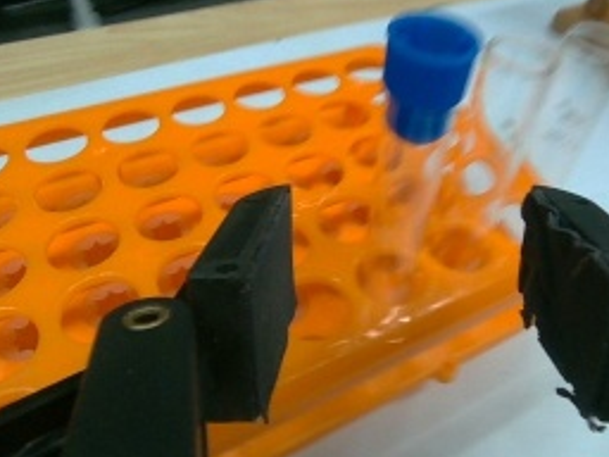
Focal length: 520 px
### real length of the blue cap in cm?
2 centimeters.

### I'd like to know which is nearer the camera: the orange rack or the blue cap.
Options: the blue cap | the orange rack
the blue cap

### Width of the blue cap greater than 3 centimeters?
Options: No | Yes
No

